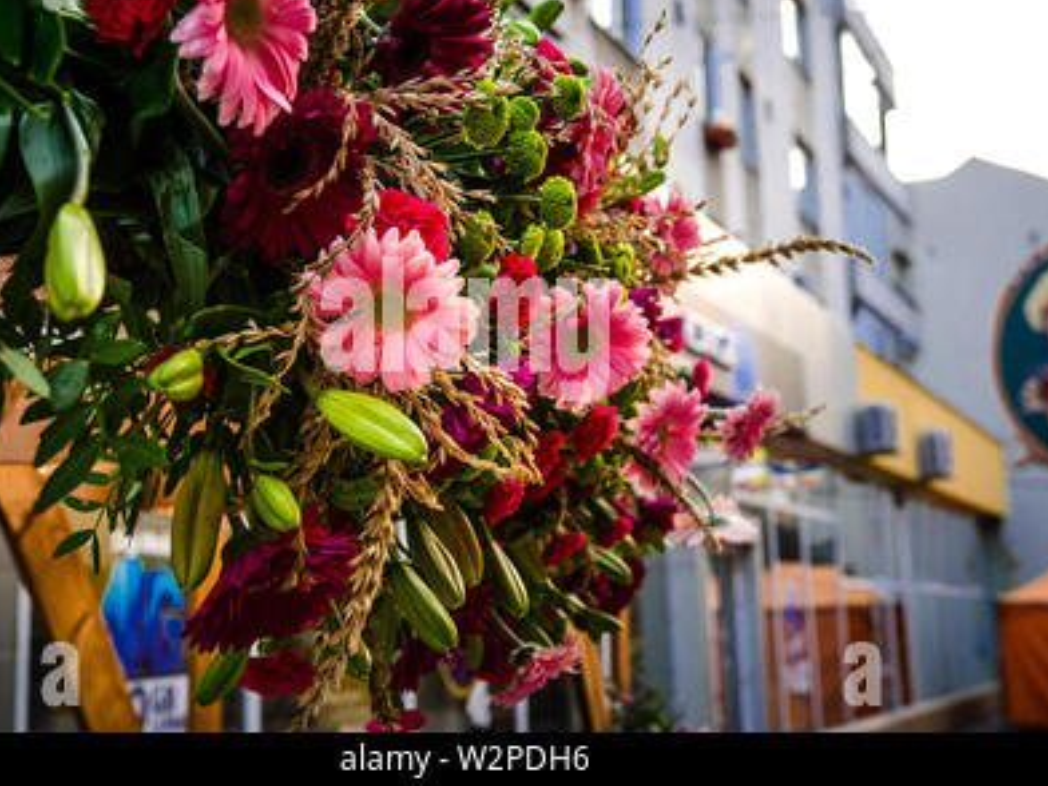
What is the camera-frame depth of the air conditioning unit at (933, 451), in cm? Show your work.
Edges: (935, 428), (935, 479)
Physical size across the view ≈ 40.5 cm
Size in the image = 479 − 428 = 51 px
Focal length ≈ 1180 px
Depth = focal length × physical size ÷ size in the image = 1180 × 40.5 ÷ 51 = 937.1 cm
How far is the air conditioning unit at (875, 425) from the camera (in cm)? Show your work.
Edges: (875, 402), (875, 455)
Physical size across the view ≈ 33.6 cm
Size in the image = 455 − 402 = 53 px
Depth = focal length × physical size ÷ size in the image = 1180 × 33.6 ÷ 53 = 748.1 cm
